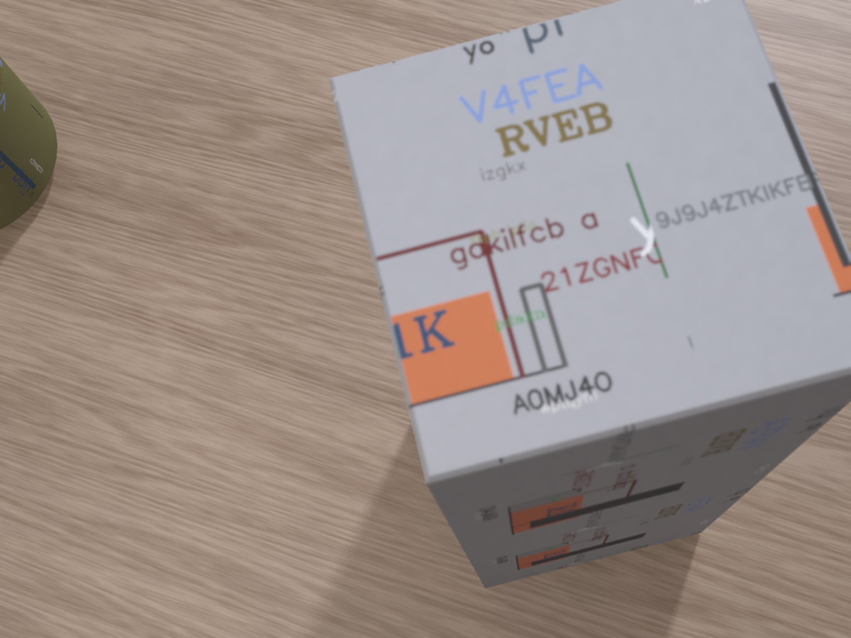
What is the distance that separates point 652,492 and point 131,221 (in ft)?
0.78

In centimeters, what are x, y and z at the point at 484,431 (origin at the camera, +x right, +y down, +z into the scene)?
(0.8, 1.6, 15.0)

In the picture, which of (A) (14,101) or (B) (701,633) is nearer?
(B) (701,633)

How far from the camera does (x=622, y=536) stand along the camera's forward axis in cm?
27.8

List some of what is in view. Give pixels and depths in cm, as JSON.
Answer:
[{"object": "box", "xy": [598, 275], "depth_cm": 15.6}]

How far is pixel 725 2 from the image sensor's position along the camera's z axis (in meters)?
0.17

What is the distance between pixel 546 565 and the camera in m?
0.30

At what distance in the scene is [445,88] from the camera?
0.555 feet

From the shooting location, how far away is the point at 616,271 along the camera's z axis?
15.6 centimetres

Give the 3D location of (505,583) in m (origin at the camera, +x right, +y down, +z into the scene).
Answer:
(0.025, 0.082, 0.323)

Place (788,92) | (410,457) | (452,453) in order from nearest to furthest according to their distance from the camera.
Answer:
(452,453)
(410,457)
(788,92)

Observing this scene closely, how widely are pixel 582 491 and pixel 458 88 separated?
7.6cm

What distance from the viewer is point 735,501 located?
0.27 m

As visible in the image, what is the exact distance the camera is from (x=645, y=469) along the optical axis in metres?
0.18

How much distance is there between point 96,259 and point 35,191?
0.03 metres

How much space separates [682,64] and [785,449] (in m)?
0.08

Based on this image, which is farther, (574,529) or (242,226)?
(242,226)

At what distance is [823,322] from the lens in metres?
0.15
